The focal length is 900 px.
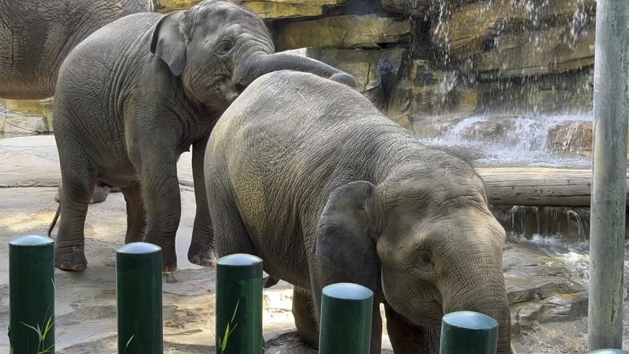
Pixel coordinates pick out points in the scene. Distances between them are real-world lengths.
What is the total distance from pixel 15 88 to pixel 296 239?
13.9 feet

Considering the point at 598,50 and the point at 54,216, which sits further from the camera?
the point at 54,216

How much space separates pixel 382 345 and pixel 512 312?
1540mm

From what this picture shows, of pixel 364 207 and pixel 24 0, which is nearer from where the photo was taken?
pixel 364 207

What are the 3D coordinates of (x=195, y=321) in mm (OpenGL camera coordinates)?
(-630, -763, -4791)

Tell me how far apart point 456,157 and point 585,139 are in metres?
8.41

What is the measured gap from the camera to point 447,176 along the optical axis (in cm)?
295

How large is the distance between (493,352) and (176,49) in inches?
140

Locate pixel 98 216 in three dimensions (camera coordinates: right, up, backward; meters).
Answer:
(-1.67, -0.30, -7.02)

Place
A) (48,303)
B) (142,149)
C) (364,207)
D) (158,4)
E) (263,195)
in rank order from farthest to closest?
(158,4) → (142,149) → (263,195) → (364,207) → (48,303)

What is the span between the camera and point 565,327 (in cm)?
557

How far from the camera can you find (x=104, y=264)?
5.71 meters

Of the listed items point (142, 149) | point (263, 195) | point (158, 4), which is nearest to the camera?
point (263, 195)

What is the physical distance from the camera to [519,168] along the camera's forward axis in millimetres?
7736

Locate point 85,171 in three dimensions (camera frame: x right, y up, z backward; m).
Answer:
(-1.42, 0.03, -5.62)

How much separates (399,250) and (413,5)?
1017 cm

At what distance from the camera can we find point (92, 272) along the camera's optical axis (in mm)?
5545

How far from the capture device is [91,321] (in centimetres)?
475

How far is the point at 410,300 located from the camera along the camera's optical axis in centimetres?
296

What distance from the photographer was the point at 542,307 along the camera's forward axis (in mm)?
5784

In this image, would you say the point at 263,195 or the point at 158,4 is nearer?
the point at 263,195

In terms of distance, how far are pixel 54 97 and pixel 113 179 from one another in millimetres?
638

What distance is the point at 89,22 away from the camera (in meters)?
6.81
